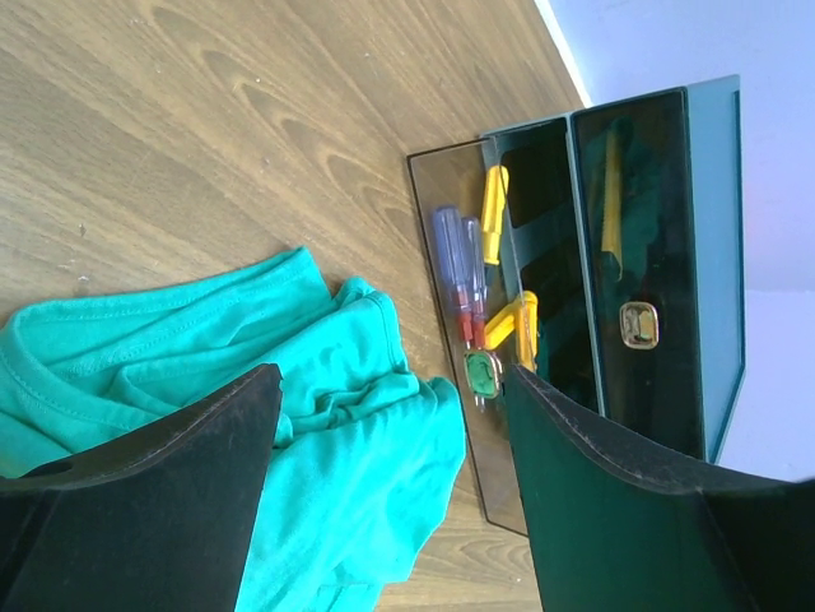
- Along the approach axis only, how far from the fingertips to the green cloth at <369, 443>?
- approximately 32 mm
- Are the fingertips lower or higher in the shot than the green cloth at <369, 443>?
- higher
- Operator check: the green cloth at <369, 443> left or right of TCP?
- left
